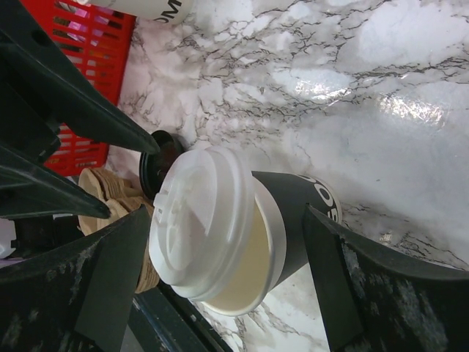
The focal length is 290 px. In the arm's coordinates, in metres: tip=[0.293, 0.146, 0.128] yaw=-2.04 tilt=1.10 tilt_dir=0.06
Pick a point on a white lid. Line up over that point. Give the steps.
White lid: at (204, 202)
Spot straight below the gripper: (224, 215)
Offset right in the picture: about -0.006 m
Offset up in the picture: about 0.007 m
Picture right, in the arm's axes = (cos(yaw), sin(yaw)) = (cos(-2.04), sin(-2.04)) = (-0.452, -0.892)
Picture up, in the arm's axes = (-sin(yaw), cos(yaw)) = (0.892, -0.452)
Move = offset right * picture right + offset up * picture up = -0.006 * (-0.452, -0.892) + 0.007 * (0.892, -0.452) = (0.009, 0.002) m
Goal = tip + move = (0.293, 0.146) + (0.009, 0.002) = (0.302, 0.148) m
Length of the move = sqrt(0.009^2 + 0.002^2) = 0.009 m
Lined up already (within 0.02 m)? 0.009 < 0.02, so yes
